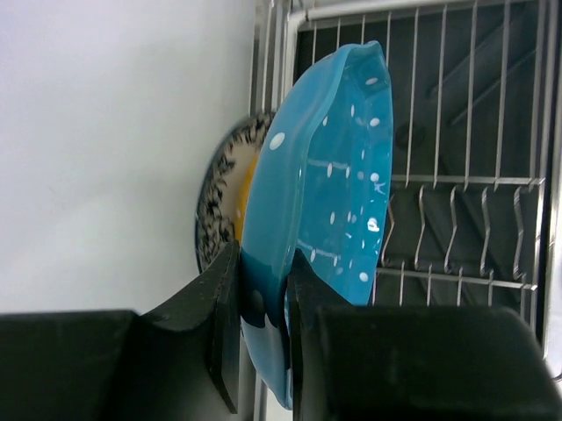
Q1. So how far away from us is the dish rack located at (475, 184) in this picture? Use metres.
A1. 0.396 m

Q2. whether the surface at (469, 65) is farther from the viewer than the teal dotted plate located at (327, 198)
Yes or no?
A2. yes

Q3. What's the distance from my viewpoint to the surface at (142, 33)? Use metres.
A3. 0.315 m

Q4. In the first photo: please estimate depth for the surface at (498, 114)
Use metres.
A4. 0.380 m

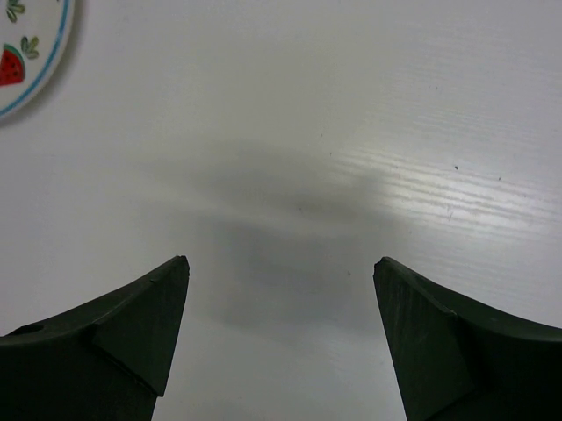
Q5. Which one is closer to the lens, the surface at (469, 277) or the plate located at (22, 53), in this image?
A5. the surface at (469, 277)

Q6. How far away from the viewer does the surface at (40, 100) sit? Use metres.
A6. 0.270 m

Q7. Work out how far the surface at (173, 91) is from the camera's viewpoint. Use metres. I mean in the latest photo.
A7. 0.247 m

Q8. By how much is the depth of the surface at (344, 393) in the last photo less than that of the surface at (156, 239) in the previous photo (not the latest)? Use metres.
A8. 0.123 m

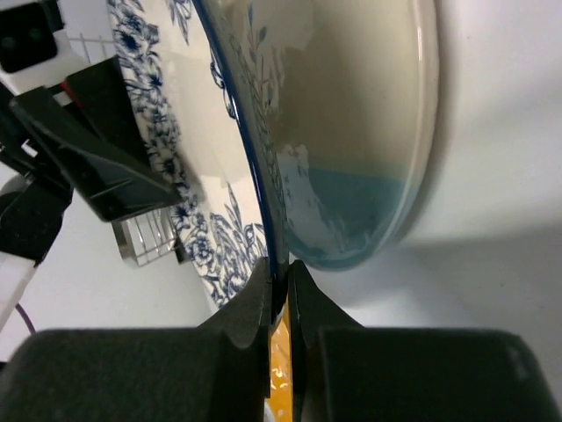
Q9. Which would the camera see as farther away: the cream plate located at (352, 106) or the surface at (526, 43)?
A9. the cream plate located at (352, 106)

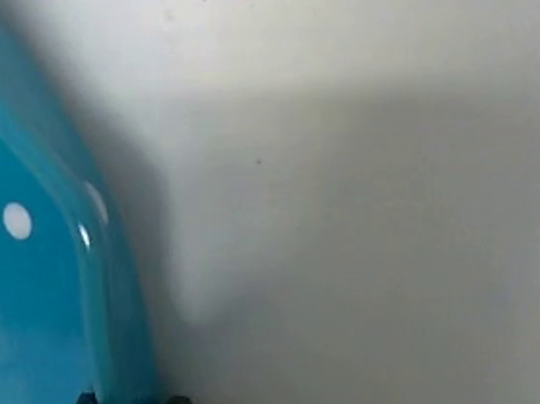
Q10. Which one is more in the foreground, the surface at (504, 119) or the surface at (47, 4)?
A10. the surface at (504, 119)

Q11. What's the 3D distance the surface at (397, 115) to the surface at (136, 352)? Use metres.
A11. 0.060 m

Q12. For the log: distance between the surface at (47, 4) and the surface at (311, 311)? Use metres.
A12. 0.067 m

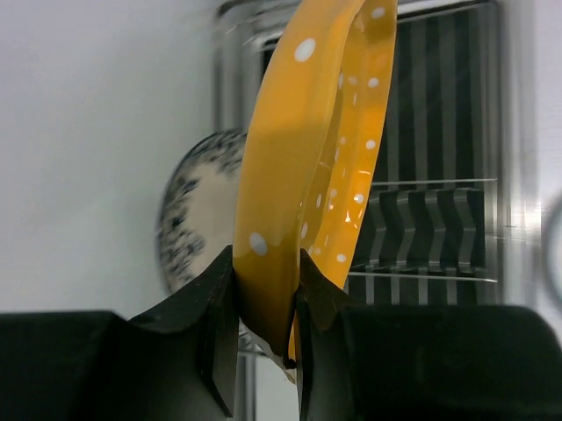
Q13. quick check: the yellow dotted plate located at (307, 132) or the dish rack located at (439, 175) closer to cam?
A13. the yellow dotted plate

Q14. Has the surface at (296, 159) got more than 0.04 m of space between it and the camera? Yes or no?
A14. yes

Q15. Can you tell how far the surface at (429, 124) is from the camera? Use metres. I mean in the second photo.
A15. 0.213 m

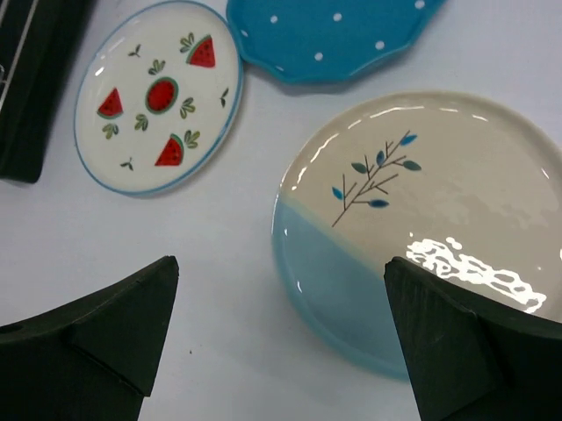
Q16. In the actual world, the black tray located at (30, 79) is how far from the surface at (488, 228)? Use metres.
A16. 0.470 m

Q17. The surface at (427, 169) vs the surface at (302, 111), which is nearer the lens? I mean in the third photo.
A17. the surface at (427, 169)

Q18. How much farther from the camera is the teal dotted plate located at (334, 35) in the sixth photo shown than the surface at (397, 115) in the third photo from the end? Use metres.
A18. 0.187 m

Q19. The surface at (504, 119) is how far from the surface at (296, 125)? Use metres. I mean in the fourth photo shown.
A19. 0.028 m

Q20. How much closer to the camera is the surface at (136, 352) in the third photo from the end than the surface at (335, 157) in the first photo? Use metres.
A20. 0.076 m

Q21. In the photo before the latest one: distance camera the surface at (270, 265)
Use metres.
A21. 0.103 m

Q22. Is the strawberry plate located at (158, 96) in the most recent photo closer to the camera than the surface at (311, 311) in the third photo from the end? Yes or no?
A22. no

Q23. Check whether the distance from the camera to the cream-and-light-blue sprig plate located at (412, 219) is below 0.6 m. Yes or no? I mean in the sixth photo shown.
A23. yes

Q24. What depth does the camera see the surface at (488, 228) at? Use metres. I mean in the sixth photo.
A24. 0.230 m

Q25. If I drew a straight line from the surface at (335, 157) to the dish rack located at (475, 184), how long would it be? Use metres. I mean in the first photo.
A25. 0.268 m

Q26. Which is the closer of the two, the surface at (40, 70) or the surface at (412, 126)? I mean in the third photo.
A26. the surface at (412, 126)

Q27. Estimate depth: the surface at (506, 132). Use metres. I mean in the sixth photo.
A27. 0.236 m

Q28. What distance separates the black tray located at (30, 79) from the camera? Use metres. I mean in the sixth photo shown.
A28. 0.377 m

